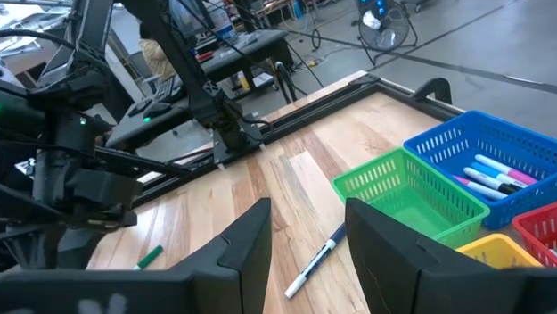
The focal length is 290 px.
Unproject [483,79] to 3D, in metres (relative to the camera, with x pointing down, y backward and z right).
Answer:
(-0.568, -2.094, 1.510)

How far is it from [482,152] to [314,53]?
12.626 ft

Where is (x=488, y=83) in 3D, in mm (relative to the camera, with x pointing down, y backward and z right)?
(-525, -2029, 1502)

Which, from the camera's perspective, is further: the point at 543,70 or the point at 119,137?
the point at 543,70

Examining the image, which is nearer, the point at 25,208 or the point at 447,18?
the point at 25,208

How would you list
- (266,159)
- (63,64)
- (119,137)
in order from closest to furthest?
(63,64), (266,159), (119,137)

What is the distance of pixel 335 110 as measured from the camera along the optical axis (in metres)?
0.693

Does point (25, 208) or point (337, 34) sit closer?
point (25, 208)

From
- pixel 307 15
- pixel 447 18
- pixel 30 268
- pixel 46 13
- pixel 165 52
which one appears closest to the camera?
pixel 30 268

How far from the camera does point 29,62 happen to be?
3504 millimetres

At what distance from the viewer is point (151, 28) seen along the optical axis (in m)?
0.527

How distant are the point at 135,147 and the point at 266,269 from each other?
1095 millimetres

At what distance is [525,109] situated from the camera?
1682mm

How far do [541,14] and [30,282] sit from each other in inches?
146.44

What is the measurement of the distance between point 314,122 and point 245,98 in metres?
3.100

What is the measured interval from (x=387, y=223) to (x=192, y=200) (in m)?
0.583

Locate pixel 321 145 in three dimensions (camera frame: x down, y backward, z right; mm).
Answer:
(-23, -593, 88)

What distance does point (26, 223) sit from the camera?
27.1 cm

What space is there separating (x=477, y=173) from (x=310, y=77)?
3.143 metres

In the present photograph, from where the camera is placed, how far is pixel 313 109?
28.41 inches

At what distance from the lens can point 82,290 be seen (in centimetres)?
3.6

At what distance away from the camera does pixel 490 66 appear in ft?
7.221

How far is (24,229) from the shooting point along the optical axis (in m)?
0.273
